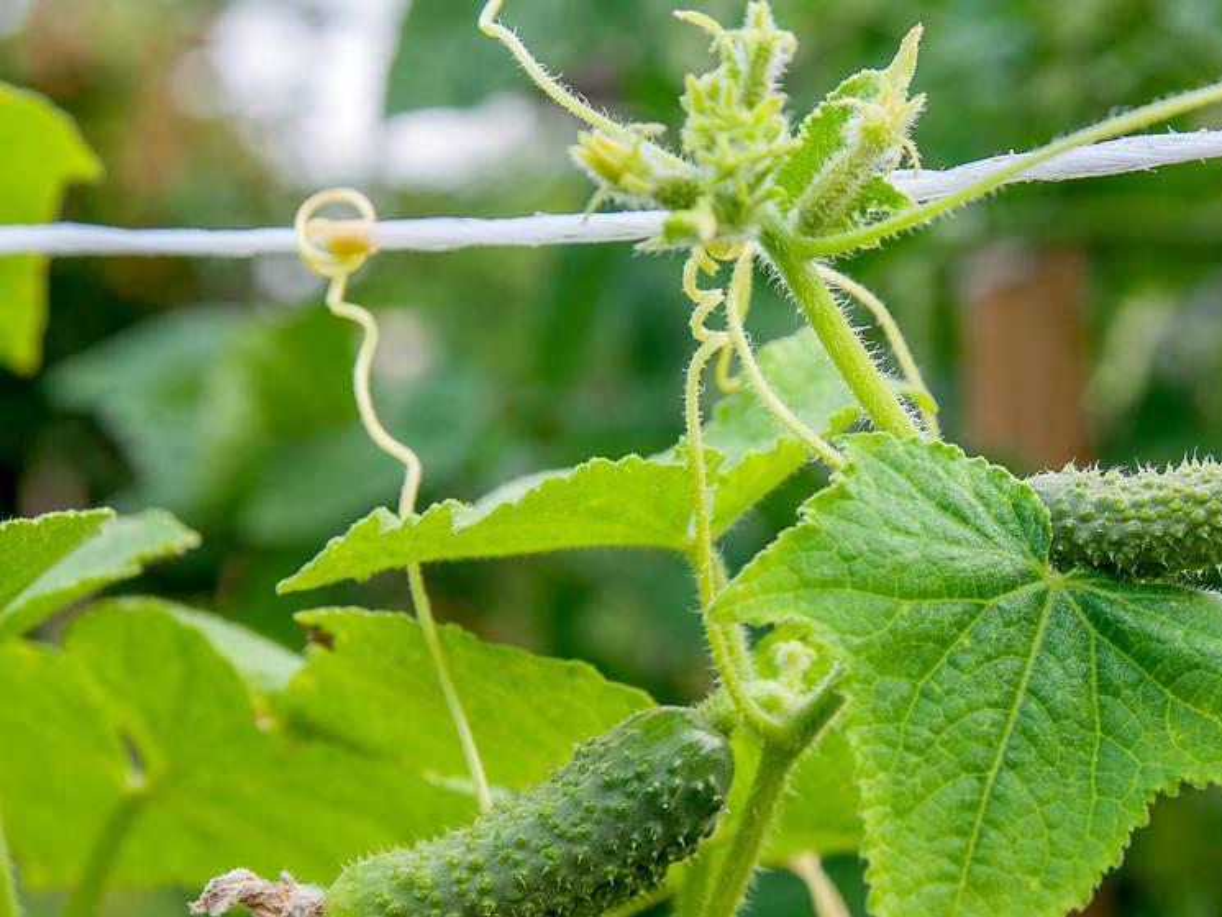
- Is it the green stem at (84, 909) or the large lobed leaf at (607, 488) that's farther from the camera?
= green stem
